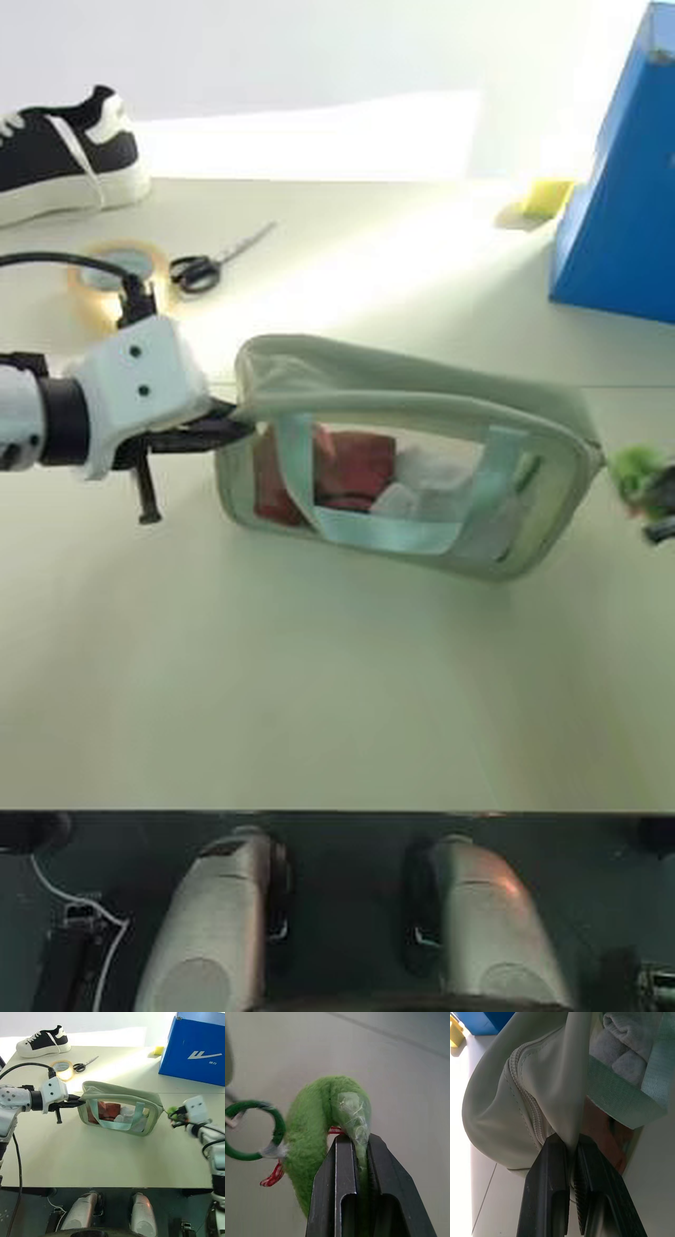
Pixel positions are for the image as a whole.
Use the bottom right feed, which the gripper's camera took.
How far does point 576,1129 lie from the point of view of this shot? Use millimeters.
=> It's roughly 77 millimeters from the lens.
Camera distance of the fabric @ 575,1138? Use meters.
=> About 0.077 meters.
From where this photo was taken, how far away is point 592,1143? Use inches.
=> Looks like 3.0 inches.
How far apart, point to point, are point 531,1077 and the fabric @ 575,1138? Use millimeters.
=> Best guess: 37 millimeters.
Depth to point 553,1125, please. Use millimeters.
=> 82 millimeters from the camera.
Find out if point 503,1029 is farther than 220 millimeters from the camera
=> No.
